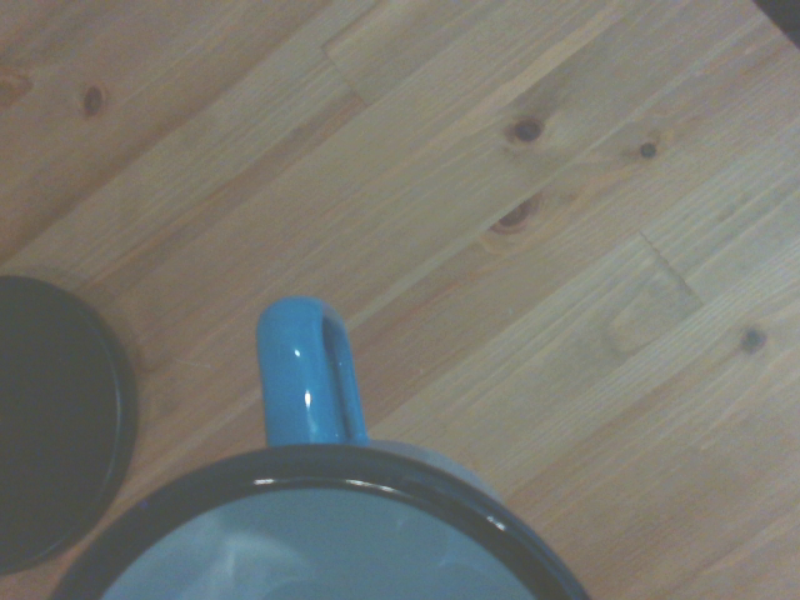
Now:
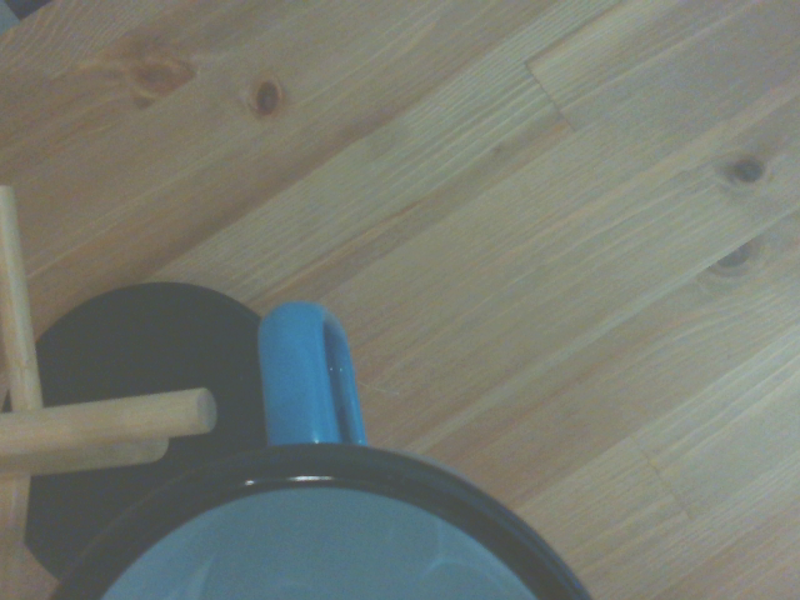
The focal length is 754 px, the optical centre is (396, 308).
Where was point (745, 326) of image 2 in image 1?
[526, 280]
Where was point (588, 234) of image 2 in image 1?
[380, 203]
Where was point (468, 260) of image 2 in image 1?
[271, 236]
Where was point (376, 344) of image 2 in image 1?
[190, 320]
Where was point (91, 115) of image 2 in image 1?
out of view
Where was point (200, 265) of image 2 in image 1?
[36, 259]
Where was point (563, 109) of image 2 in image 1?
[356, 87]
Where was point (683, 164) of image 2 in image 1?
[467, 129]
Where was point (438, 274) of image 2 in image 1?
[244, 251]
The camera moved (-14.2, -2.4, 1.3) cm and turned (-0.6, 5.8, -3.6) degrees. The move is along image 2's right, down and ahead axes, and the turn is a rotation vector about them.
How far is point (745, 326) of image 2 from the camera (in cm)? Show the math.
Match in image 1: (526, 280)
Lens distortion: small
With the camera's turn undone = (526, 280) rotated by (0.6, -5.8, 3.6) degrees = (450, 278)
Shift in x = 450 - 745 = -295 px
Pixels from centre = 450 - 396 = 54 px
Depth = (focal length * move right - pixels from centre * move ahead) / shift = (754 * (-14.2) - 54 * 1.3) / (-295) = (-10706.8 - 70.2) / (-295) = -10777 / (-295) = 36.5 cm
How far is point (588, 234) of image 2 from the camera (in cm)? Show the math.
Match in image 1: (380, 203)
Lens distortion: small
With the camera's turn undone = (380, 203) rotated by (0.6, -5.8, 3.6) degrees = (310, 191)
Shift in x = 310 - 588 = -278 px
Pixels from centre = 310 - 396 = -86 px
Depth = (focal length * move right - pixels from centre * move ahead) / shift = (754 * (-14.2) - (-86) * 1.3) / (-278) = (-10706.8 - (-111.8)) / (-278) = -10595 / (-278) = 38.1 cm
